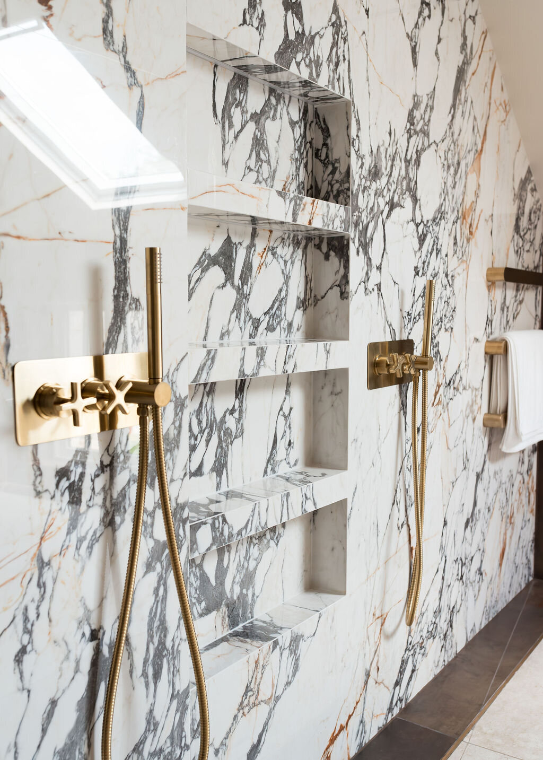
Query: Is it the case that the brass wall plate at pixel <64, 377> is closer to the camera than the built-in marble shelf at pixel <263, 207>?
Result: Yes
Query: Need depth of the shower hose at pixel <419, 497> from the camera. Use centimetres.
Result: 228cm or so.
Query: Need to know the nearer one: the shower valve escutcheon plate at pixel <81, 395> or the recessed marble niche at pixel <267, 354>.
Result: The shower valve escutcheon plate sits closer.
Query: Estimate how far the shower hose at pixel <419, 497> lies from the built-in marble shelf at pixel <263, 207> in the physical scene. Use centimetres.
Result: Just about 79cm.
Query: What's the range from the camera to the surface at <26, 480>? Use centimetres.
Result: Estimated at 147cm.
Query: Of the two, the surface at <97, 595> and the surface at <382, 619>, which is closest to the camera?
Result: The surface at <97, 595> is in front.
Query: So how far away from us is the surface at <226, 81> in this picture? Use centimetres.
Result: The camera is 189cm from the surface at <226, 81>.
